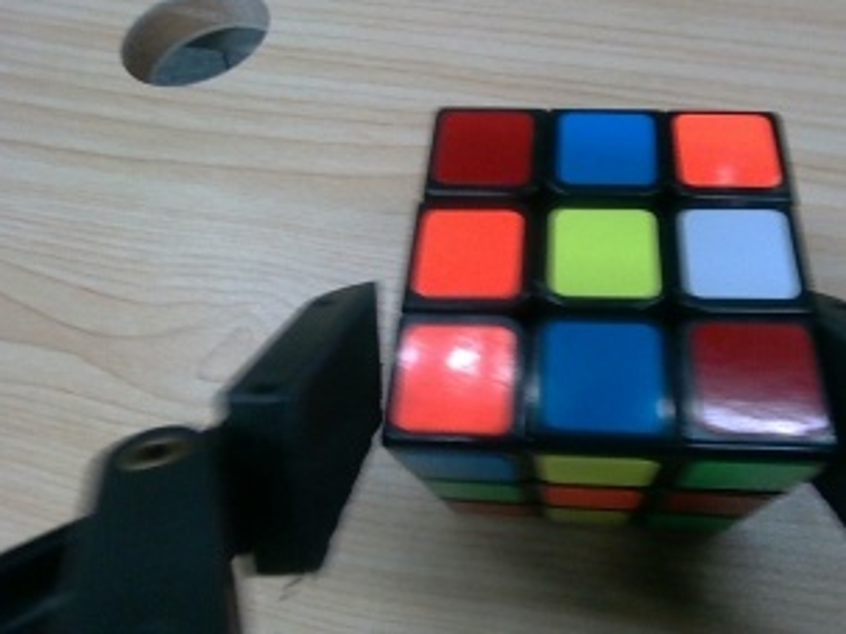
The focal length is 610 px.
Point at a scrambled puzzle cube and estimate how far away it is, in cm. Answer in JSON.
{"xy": [607, 400], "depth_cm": 7.1}
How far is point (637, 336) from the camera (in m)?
0.075
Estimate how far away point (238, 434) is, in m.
0.066
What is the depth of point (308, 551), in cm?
7.0
